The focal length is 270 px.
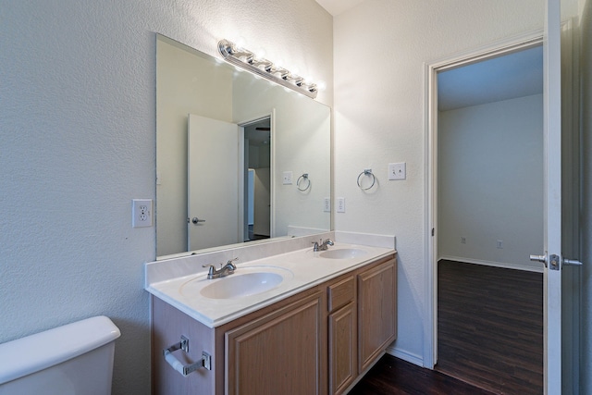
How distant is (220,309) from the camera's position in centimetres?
94

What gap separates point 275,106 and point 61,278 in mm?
1479

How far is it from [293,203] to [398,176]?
783 millimetres

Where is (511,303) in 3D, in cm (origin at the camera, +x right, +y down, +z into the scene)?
(221, 109, 279)

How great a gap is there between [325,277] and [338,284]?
13cm

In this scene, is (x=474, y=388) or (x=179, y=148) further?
(x=474, y=388)

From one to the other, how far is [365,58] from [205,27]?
4.03ft

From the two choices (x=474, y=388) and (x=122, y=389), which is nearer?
(x=122, y=389)

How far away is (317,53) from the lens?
84.7 inches

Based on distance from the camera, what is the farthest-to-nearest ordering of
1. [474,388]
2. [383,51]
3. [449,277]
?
[449,277] > [383,51] > [474,388]

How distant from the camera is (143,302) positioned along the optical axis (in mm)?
1195

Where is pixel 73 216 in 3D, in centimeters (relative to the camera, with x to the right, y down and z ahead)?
(-84, 7, 102)

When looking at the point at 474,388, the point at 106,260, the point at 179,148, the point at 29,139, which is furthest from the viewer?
the point at 474,388

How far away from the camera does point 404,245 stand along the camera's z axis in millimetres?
1917

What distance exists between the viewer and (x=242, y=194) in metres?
1.72

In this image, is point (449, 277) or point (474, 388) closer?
point (474, 388)

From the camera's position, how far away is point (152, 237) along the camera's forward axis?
4.03ft

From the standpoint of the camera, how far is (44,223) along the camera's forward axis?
0.96 m

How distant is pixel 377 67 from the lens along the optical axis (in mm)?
2033

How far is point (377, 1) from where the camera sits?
203 centimetres

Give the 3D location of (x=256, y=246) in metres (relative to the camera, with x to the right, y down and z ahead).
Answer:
(-0.24, 0.30, 1.68)

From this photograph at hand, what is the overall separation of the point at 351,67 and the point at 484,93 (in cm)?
273

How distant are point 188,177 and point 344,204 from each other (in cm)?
126
